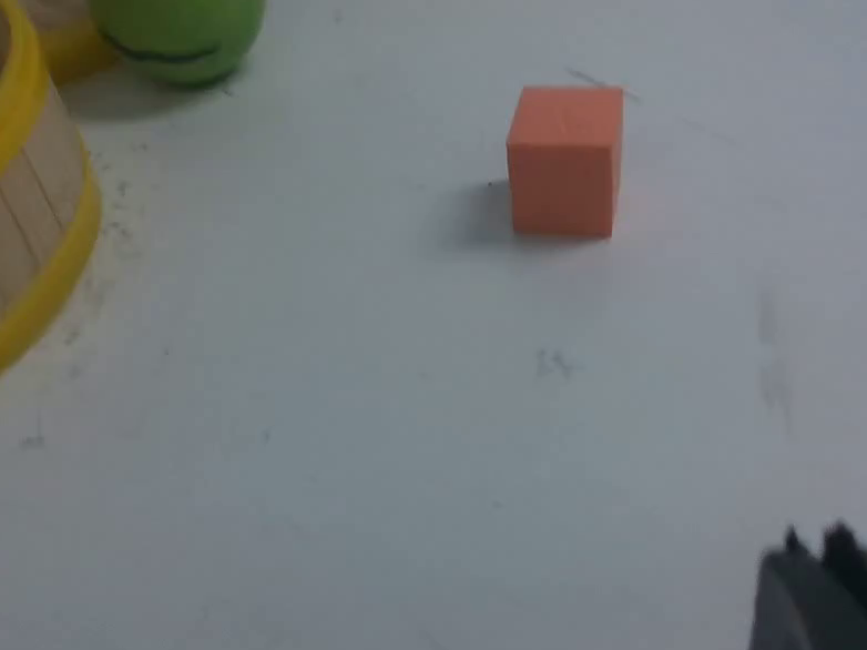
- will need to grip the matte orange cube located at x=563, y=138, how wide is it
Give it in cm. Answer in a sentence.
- A gripper closing on the matte orange cube located at x=563, y=138 needs an opening of about 3.6 cm.
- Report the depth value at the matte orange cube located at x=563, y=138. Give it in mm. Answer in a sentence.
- The distance from the camera to the matte orange cube located at x=563, y=138 is 322 mm.
